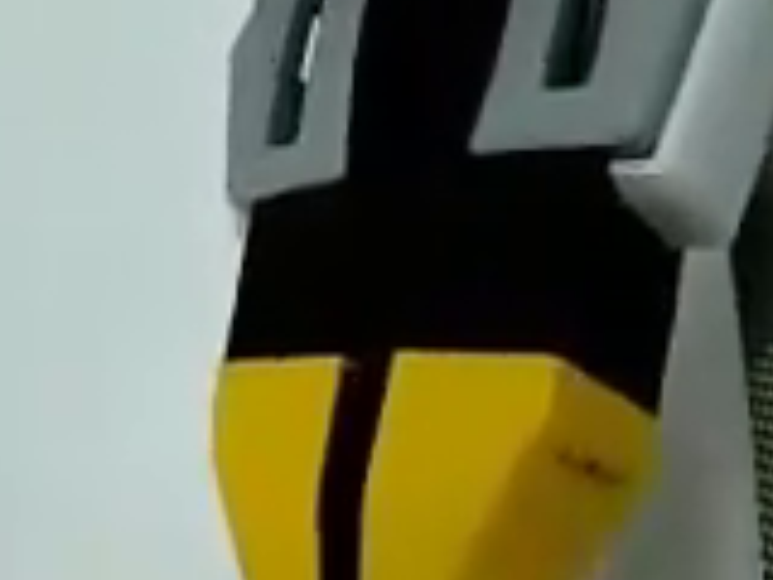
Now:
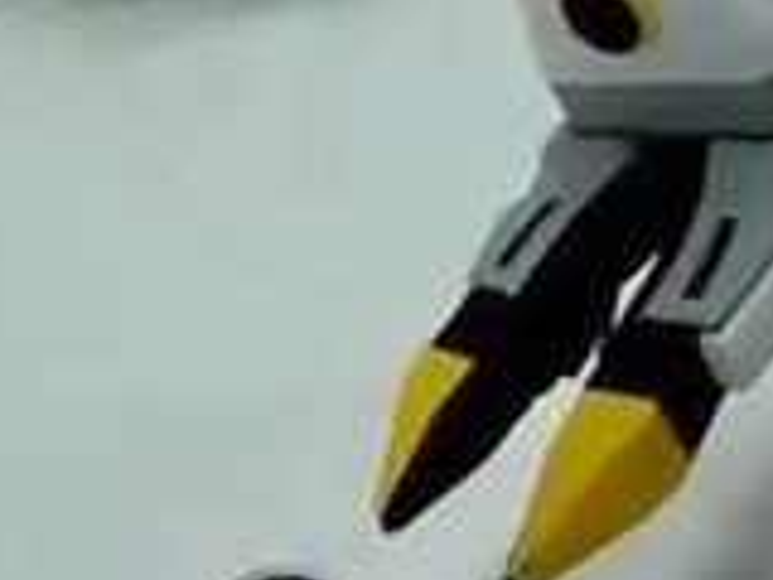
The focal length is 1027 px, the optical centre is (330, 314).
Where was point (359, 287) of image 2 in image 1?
out of view
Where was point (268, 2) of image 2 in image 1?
out of view
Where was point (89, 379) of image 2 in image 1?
out of view
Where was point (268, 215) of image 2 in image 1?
out of view
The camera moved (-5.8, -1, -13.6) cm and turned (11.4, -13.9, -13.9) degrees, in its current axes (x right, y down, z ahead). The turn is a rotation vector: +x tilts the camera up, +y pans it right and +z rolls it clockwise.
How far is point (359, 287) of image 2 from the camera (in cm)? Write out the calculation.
Match in image 1: out of view, so can't triangulate
Depth ≈ 44.9 cm
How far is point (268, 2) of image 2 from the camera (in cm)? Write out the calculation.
Match in image 1: out of view, so can't triangulate
Depth ≈ 85.9 cm
